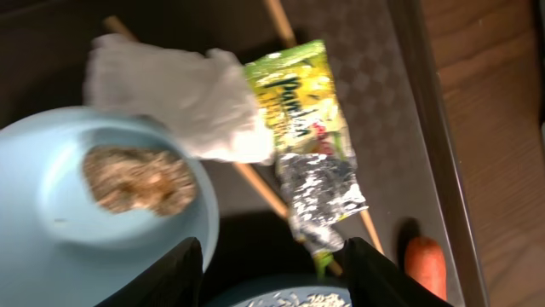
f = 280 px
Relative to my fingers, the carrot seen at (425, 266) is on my right.
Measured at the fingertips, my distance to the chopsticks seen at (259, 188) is four inches.
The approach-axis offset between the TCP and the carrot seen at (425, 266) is three inches.
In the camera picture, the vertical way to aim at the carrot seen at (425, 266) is down.
